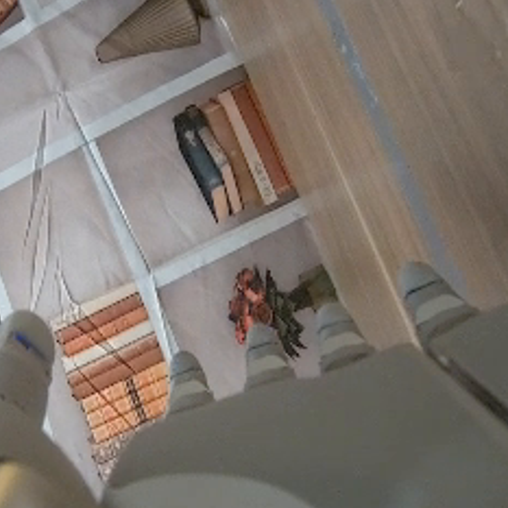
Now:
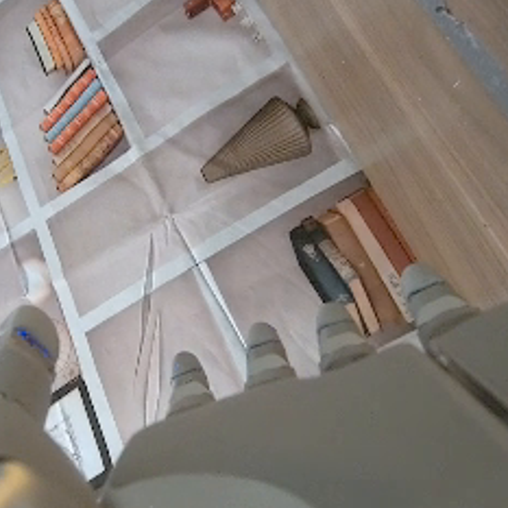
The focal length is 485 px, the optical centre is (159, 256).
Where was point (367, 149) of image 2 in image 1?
[246, 45]
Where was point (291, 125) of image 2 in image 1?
[183, 12]
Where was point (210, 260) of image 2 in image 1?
[99, 139]
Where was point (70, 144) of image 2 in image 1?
out of view
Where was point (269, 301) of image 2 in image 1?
[150, 181]
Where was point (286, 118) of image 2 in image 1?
[180, 4]
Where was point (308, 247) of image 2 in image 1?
[189, 133]
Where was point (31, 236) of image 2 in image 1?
out of view
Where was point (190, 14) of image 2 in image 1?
out of view
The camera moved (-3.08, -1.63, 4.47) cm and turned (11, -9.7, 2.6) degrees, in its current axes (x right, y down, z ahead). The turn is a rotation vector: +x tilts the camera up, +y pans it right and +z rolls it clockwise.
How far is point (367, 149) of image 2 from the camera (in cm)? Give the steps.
Same point in image 1: (246, 45)
Lens distortion: small, but non-square pixels can throw off triangulation
Estimated depth ≈ 45.6 cm
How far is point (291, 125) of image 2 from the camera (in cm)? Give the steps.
Same point in image 1: (183, 12)
Lens distortion: small, but non-square pixels can throw off triangulation
Estimated depth ≈ 53.6 cm
